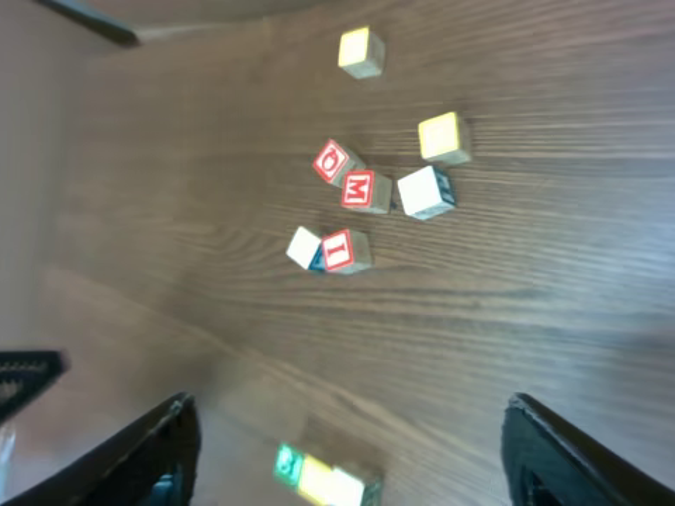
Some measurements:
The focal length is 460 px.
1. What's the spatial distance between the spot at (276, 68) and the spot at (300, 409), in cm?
36.2
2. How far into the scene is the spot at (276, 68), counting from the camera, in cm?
50.7
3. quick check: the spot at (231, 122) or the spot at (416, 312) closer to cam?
spot at (416, 312)
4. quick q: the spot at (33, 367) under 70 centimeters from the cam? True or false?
True
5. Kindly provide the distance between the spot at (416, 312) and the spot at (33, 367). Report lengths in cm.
27.6
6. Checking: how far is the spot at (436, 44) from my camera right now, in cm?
38.7
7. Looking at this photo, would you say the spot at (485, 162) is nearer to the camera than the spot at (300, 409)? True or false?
True
